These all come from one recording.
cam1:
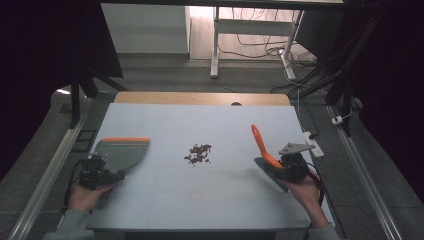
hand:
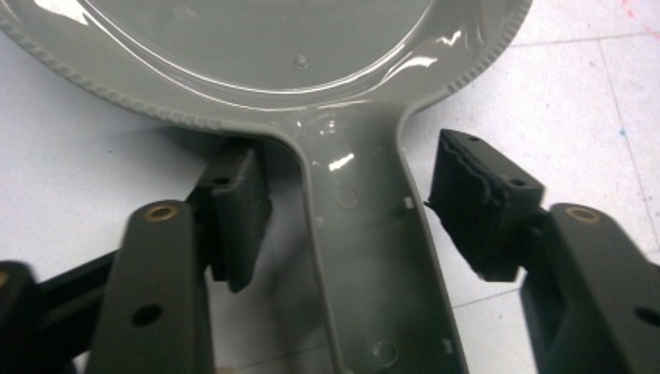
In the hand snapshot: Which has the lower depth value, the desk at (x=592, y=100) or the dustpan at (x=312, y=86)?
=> The dustpan.
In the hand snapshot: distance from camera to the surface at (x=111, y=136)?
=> 104 millimeters.
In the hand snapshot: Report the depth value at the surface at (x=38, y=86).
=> 102 millimeters.
